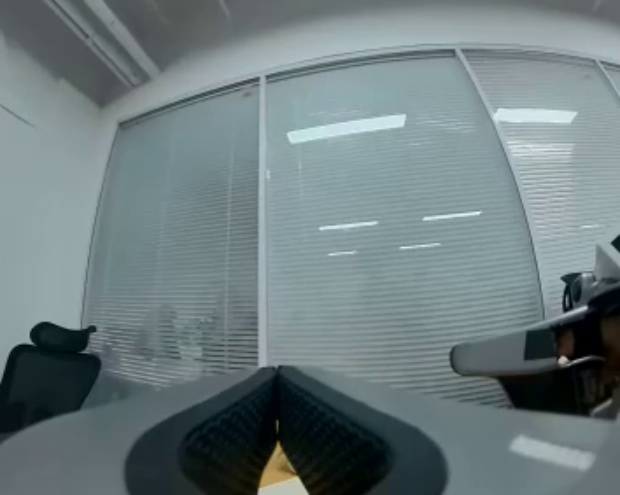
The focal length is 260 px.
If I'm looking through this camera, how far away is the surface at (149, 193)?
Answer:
Seen from the camera, the surface at (149, 193) lies at a depth of 126.4 cm.
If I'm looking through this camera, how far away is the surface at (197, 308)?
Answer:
Seen from the camera, the surface at (197, 308) lies at a depth of 106.8 cm.
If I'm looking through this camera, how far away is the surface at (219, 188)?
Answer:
Seen from the camera, the surface at (219, 188) lies at a depth of 119.8 cm.
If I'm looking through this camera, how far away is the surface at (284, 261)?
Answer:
Seen from the camera, the surface at (284, 261) lies at a depth of 106.1 cm.
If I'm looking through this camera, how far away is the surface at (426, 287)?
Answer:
Seen from the camera, the surface at (426, 287) lies at a depth of 94.7 cm.
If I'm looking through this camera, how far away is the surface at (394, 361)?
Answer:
Seen from the camera, the surface at (394, 361) lies at a depth of 90.0 cm.
